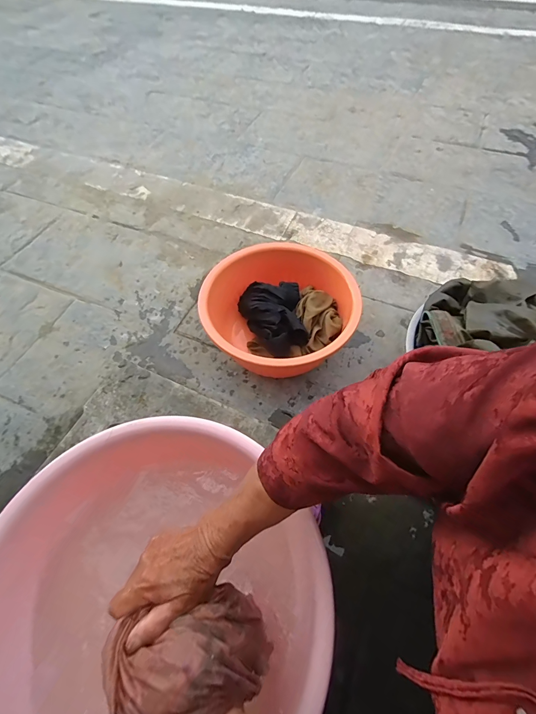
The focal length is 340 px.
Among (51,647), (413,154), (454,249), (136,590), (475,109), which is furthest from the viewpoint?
(475,109)

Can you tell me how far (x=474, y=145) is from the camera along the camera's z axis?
1.325 m

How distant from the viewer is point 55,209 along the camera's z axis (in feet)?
3.845

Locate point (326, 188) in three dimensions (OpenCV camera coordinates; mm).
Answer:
(213, -607, 1194)

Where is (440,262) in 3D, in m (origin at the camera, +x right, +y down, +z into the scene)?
(0.506, -0.277, 0.963)

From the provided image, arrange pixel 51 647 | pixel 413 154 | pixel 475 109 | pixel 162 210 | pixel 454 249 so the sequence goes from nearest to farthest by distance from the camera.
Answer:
pixel 51 647, pixel 454 249, pixel 162 210, pixel 413 154, pixel 475 109

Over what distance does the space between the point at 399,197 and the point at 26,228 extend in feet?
4.117

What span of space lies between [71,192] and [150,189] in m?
0.286

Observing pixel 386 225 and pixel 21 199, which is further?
pixel 21 199

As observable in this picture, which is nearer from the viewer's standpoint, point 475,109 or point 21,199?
point 21,199

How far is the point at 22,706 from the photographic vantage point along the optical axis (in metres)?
0.409

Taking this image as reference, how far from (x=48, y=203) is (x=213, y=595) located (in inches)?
53.28

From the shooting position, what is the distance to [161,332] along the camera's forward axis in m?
0.862

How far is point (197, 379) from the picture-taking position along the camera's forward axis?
79.6 centimetres

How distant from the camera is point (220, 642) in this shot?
0.308 metres

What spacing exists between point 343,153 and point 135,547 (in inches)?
57.03

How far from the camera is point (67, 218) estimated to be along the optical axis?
44.84 inches

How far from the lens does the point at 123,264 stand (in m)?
1.004

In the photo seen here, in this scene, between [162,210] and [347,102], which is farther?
[347,102]

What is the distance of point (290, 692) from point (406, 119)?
1.882m

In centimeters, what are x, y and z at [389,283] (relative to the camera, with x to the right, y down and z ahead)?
(33.9, -20.3, 92.1)

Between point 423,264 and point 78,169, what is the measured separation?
4.316 feet

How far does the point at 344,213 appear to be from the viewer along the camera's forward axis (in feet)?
3.662
